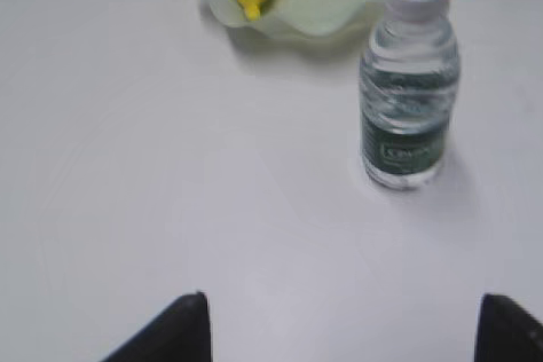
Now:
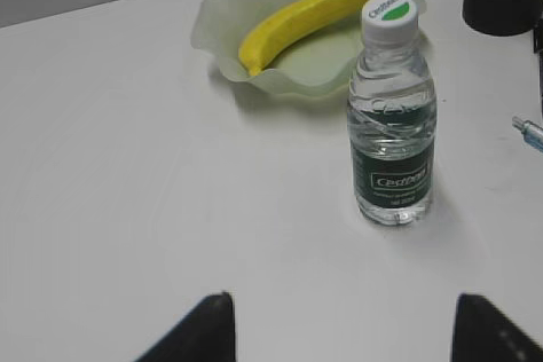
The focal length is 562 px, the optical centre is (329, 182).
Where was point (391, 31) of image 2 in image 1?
[419, 5]
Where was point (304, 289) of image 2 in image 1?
[310, 259]
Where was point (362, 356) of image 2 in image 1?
[370, 331]
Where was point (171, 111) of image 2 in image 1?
[161, 52]
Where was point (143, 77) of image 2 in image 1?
[128, 9]
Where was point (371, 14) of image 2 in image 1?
out of view
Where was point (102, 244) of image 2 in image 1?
[97, 205]
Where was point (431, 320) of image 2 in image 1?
[440, 294]
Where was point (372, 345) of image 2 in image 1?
[381, 319]
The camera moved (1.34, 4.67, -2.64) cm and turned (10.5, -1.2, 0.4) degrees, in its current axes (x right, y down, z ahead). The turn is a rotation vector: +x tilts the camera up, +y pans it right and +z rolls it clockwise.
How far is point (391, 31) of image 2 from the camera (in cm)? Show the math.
Same point in image 1: (419, 5)
Lens distortion: small
With the camera's turn undone = (419, 5) rotated by (-10.5, 1.2, -0.4) degrees = (427, 112)
Shift in y = 112 - 31 = 81 px
Pixels from centre = 112 - 182 = -70 px
Depth = (focal length · move down - pixels from centre · move ahead) / shift = (562 · 4.67 - (-70) · (-2.64)) / 81 = (2624.54 - 184.8) / 81 = 2439.74 / 81 = 30.1 cm
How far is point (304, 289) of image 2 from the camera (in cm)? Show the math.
Same point in image 1: (310, 259)
Lens distortion: small
With the camera's turn undone = (310, 259) rotated by (-10.5, 1.2, -0.4) degrees = (322, 368)
Shift in y = 368 - 289 = 79 px
Pixels from centre = 368 - 182 = 186 px
Depth = (focal length · move down - pixels from centre · move ahead) / shift = (562 · 4.67 - 186 · (-2.64)) / 79 = (2624.54 - (-491.04)) / 79 = 3115.58 / 79 = 39.4 cm
